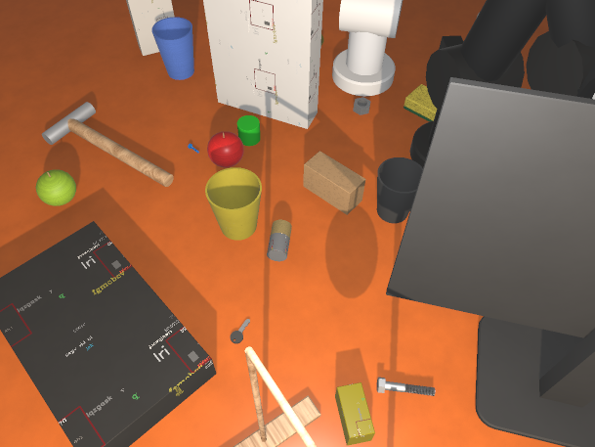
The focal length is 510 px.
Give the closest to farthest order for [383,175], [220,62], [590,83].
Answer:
[590,83], [383,175], [220,62]

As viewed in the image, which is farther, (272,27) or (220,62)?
(220,62)

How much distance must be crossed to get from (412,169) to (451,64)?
0.17m

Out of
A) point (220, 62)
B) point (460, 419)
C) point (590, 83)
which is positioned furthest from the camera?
point (220, 62)

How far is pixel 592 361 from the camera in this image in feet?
1.94

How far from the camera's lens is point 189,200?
2.985ft

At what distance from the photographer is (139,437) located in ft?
2.20

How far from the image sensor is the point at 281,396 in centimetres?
40.4

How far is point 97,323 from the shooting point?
70.6 cm

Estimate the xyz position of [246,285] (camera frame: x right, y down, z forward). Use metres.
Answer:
(-0.080, 0.097, 0.809)

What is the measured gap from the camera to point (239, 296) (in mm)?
796

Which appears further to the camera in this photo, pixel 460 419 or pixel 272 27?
pixel 272 27

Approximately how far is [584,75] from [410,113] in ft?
1.39

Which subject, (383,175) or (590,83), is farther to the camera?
(383,175)

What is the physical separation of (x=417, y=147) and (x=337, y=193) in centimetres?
19.2

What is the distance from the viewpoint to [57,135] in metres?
0.98

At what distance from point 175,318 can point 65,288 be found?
0.17 meters

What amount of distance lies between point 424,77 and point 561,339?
24.40 inches

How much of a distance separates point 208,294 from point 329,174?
11.13 inches

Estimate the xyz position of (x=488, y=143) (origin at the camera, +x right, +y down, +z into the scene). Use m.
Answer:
(0.153, -0.064, 0.413)

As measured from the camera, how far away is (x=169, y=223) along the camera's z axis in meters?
0.88

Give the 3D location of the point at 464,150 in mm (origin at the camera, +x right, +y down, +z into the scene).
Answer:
(138, -60, 424)

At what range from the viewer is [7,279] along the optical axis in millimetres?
746
